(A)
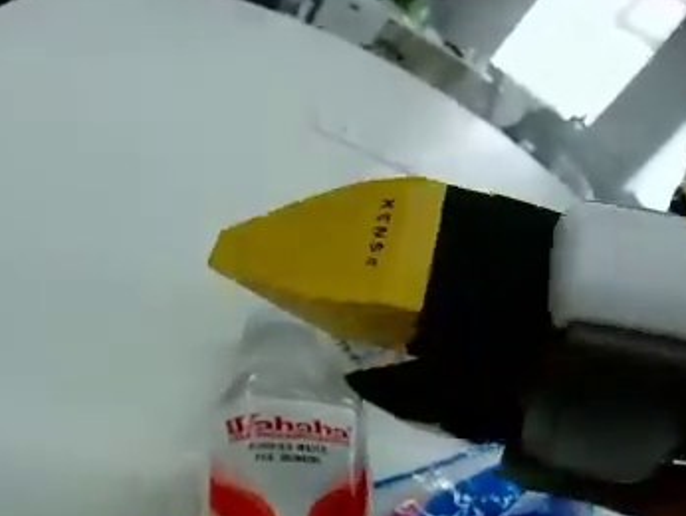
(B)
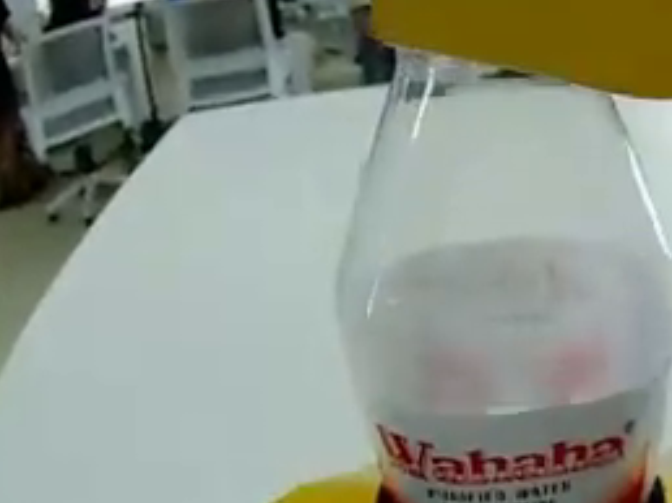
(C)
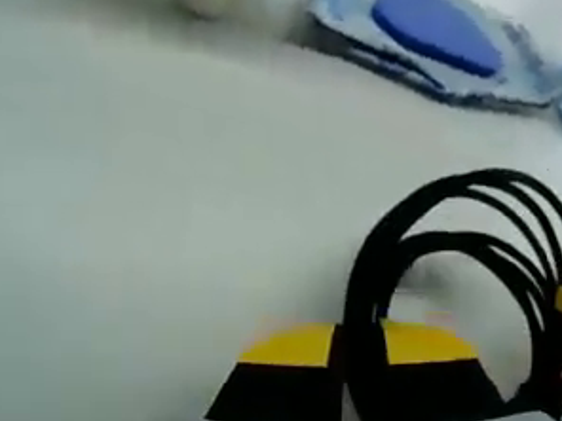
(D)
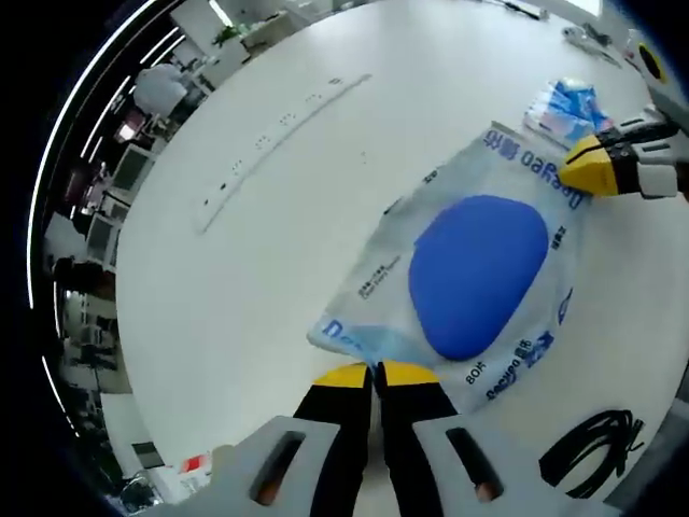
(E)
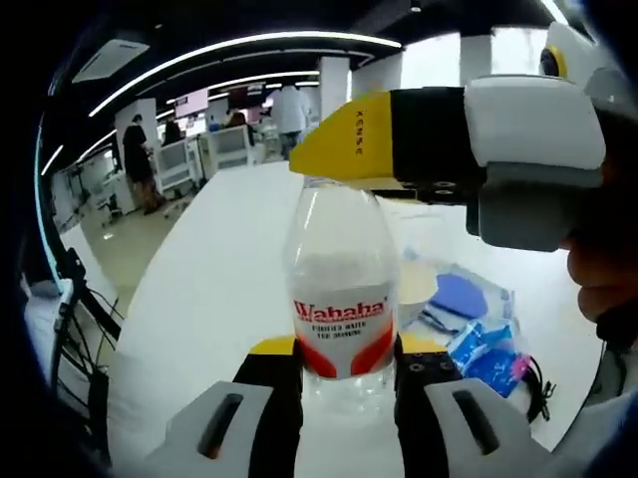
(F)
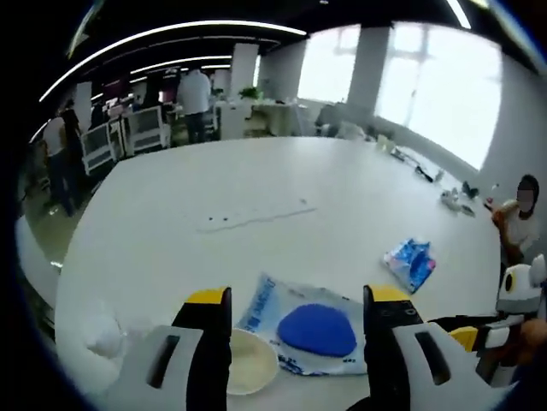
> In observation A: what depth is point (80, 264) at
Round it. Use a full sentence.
The camera's distance to point (80, 264) comes out to 17cm.
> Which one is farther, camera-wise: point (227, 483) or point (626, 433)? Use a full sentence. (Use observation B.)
Of the pair point (227, 483) and point (626, 433), the one farther out is point (227, 483).
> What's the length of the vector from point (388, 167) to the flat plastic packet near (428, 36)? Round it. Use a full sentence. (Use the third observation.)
The estimated distance from the flat plastic packet near (428, 36) to point (388, 167) is 11cm.
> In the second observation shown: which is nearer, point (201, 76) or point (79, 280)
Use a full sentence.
Comparing point (201, 76) with point (79, 280), the nearer to the camera is point (79, 280).
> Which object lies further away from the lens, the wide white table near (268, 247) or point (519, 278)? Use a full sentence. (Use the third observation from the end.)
Checking the wide white table near (268, 247) against point (519, 278), the farther from the camera turns out to be the wide white table near (268, 247).
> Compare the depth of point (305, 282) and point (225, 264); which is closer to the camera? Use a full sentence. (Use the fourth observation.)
Between point (305, 282) and point (225, 264), the one that comes first in depth is point (305, 282).
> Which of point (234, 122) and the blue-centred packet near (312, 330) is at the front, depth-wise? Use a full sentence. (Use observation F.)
Comparing how far point (234, 122) and the blue-centred packet near (312, 330) are from the camera, the nearer is the blue-centred packet near (312, 330).
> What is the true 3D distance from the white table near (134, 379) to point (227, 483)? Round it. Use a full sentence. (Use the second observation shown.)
The 3D distance between the white table near (134, 379) and point (227, 483) comes to 13cm.
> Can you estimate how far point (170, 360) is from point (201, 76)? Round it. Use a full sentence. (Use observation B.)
The direct distance between point (201, 76) and point (170, 360) works out to 213cm.
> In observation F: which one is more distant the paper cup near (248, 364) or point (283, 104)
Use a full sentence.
Between the paper cup near (248, 364) and point (283, 104), the more distant from the lens is point (283, 104).
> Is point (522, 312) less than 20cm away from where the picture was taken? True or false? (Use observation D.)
True.
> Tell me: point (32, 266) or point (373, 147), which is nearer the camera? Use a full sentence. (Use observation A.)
Between point (373, 147) and point (32, 266), the nearer to the camera turns out to be point (32, 266).
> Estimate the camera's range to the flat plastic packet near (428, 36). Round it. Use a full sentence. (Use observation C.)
The z-distance from the camera to the flat plastic packet near (428, 36) is 23cm.
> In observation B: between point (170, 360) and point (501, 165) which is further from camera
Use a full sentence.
As for point (170, 360) and point (501, 165), the farther away is point (170, 360).
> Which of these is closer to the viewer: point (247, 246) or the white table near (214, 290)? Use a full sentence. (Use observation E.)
From the camera's viewpoint, the closer of point (247, 246) and the white table near (214, 290) is the white table near (214, 290).
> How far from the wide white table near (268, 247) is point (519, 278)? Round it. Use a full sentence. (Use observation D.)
The real-world distance between point (519, 278) and the wide white table near (268, 247) is approximately 19cm.
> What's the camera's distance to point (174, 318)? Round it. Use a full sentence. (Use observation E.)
Point (174, 318) has a depth from the camera of 24cm.
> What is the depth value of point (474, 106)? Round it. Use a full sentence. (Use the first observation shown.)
The scene depth at point (474, 106) is 290cm.
